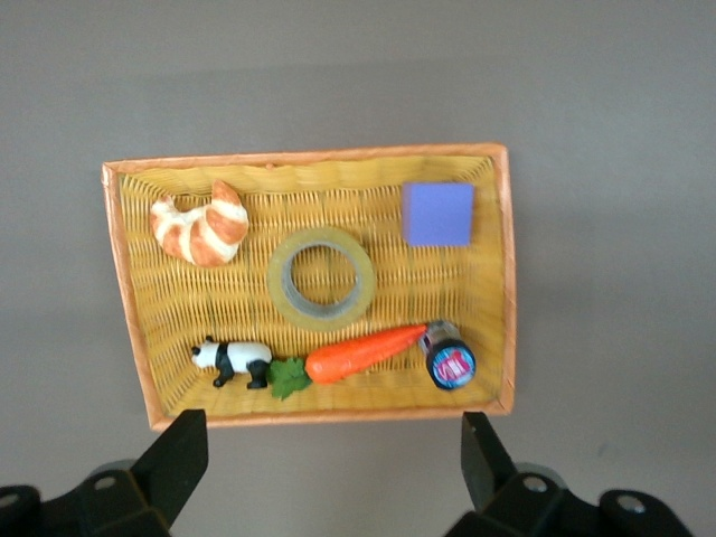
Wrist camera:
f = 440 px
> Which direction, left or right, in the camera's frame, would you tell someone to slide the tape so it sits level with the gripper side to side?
right
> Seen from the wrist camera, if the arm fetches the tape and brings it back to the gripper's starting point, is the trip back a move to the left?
no
